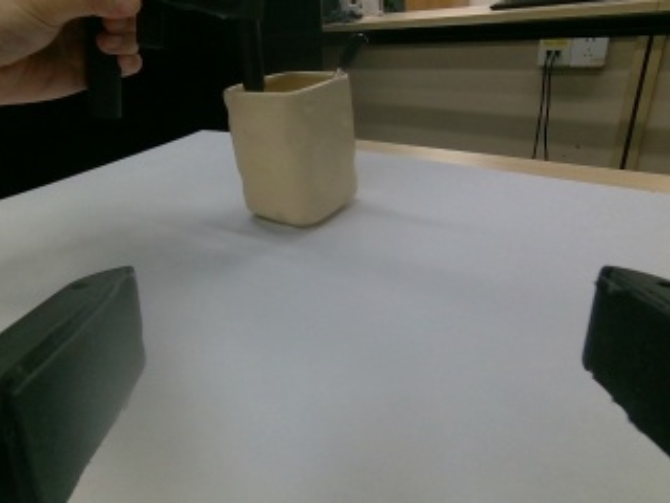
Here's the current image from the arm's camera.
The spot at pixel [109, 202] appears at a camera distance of forty-seven centimetres.
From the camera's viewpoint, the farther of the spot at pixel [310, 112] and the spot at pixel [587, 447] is the spot at pixel [310, 112].
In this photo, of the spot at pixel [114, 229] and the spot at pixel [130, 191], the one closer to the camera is the spot at pixel [114, 229].
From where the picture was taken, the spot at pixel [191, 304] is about twenty-nine centimetres away.
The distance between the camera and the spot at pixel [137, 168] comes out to fifty-seven centimetres.
